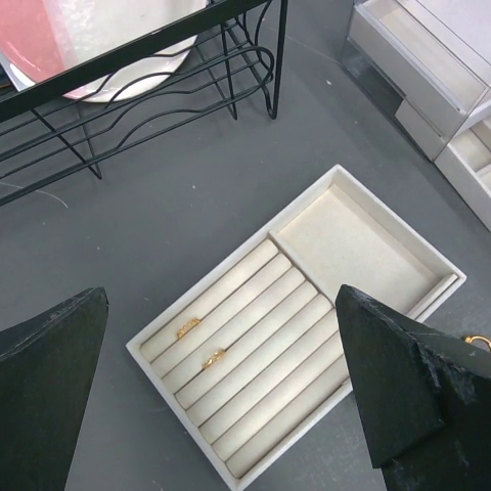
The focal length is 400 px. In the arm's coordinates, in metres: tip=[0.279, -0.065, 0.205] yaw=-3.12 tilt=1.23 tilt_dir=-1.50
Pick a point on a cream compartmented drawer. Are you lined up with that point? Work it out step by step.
Cream compartmented drawer: at (242, 357)
Where the gripper would land if lowered straight down: (254, 348)
Gap right in the picture ≈ -0.009 m
Gap up in the picture ≈ -0.007 m
Picture right, in the arm's axes = (cos(yaw), sin(yaw)) = (cos(-3.12), sin(-3.12)) = (-1.000, -0.022)
Picture up, in the arm's axes = (-sin(yaw), cos(yaw)) = (0.022, -1.000)
Move = gap right × picture right + gap up × picture up = -0.009 × (-1.000, -0.022) + (-0.007) × (0.022, -1.000) = (0.009, 0.007) m
Goal = tip + move = (0.279, -0.065) + (0.009, 0.007) = (0.288, -0.058) m
Distance to move = √(0.009² + 0.007²) = 0.011 m
Lined up (within 0.02 m)? 0.011 < 0.02, so yes
